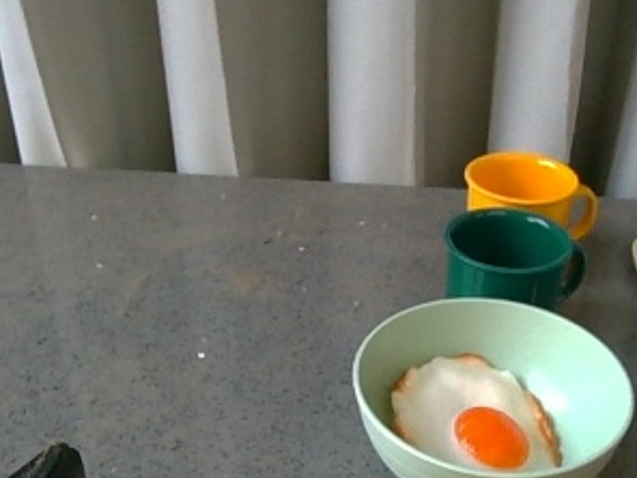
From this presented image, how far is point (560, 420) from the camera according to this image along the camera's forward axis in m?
0.43

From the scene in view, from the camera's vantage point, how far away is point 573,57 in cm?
62.8

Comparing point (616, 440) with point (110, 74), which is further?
point (110, 74)

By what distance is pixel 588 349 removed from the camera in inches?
16.80

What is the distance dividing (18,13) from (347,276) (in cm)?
31.7

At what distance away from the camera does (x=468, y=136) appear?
0.71m

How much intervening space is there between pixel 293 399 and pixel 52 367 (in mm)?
146

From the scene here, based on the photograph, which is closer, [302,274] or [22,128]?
[302,274]

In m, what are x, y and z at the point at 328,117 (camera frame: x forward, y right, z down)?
(0.730, 0.008, -0.101)

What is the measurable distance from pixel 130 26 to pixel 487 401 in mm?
441

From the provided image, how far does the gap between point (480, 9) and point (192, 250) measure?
0.28m

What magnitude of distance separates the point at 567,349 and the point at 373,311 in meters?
0.15

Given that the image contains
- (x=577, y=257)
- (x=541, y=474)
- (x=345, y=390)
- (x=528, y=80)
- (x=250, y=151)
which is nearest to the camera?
(x=541, y=474)

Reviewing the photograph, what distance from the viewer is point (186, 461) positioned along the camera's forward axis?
43.2cm

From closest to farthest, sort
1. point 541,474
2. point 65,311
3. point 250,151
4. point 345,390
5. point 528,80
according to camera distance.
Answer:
point 541,474 < point 345,390 < point 65,311 < point 528,80 < point 250,151

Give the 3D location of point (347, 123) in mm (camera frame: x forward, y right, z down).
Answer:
(699, 24, -92)

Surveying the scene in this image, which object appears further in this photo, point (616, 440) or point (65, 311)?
point (65, 311)

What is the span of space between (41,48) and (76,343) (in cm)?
26.5

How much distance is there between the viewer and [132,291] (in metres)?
0.58

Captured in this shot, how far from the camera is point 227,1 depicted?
646 mm

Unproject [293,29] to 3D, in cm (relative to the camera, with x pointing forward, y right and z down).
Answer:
(69.7, -1.9, -16.6)

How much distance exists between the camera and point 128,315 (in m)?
0.55

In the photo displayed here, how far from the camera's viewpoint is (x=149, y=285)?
584 millimetres
